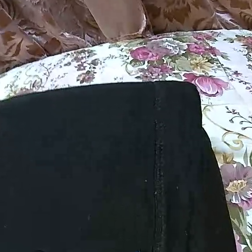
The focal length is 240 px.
Q1. How far back from the lens is the point at <143, 131> (m)? Roughly is fine.
A1. 0.16

Q2. quick check: the pants at <75, 179> or the point at <132, 243> closer to cam?
A2. point at <132, 243>

Q3. How long would a straight line from the pants at <75, 179> to the point at <4, 18> be (m)? Roughly is fine.
A3. 0.50

Q4. Need depth of the point at <114, 170> from the camera. Report lengths in m. Roughly is fine.
A4. 0.15

